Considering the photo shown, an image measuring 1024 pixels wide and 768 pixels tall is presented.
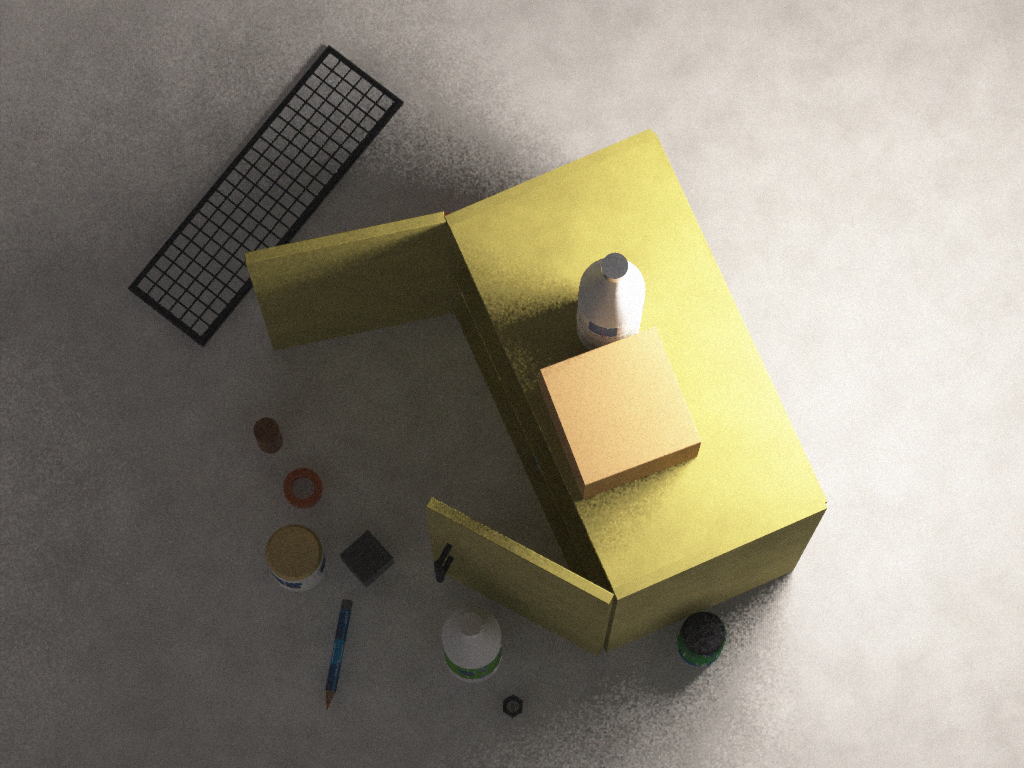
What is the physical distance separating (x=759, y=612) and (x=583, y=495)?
58.9 cm

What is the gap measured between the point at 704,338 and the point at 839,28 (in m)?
0.773

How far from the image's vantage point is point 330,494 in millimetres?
4589

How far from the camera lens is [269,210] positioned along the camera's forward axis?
465.3 centimetres

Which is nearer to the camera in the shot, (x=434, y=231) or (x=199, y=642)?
(x=434, y=231)

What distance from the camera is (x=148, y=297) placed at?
4.629m

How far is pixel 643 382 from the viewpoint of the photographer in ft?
13.147

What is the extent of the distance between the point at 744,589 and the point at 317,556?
0.566m

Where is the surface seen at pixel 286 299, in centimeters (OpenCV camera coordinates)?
(-28.6, -10.7, 435.7)

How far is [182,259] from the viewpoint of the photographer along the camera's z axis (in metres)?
4.636

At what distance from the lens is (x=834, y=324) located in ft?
15.210

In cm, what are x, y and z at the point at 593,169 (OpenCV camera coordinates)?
(9.9, -26.0, 416.0)

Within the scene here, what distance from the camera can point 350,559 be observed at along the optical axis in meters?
4.521

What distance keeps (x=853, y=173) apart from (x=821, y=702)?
28.48 inches

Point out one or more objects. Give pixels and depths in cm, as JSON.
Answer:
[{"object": "keyboard", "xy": [265, 194], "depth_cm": 465.8}, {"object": "bottle", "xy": [609, 301], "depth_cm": 390.0}]

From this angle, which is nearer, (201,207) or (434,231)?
(434,231)

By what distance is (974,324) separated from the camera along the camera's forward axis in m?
4.636
